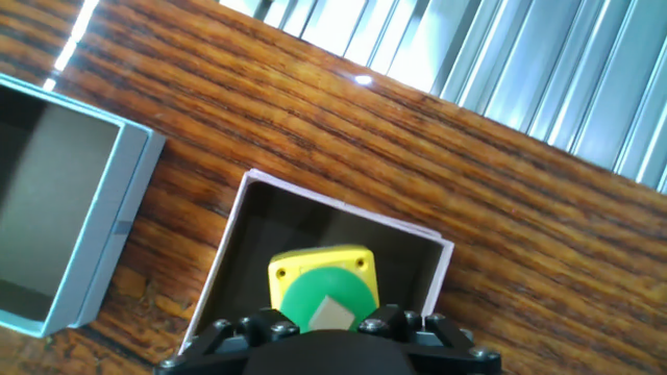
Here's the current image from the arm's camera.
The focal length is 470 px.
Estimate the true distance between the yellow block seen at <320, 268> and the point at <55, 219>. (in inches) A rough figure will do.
Around 9 inches, point to point.
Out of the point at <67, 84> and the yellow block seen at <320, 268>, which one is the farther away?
The point at <67, 84> is the farther one.
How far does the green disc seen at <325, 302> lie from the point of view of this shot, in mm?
I'd estimate 266 millimeters.
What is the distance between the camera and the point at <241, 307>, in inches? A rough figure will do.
Around 14 inches.
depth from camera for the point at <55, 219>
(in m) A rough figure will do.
Its depth is about 0.36 meters.
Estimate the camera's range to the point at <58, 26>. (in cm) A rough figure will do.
Approximately 38 centimeters.
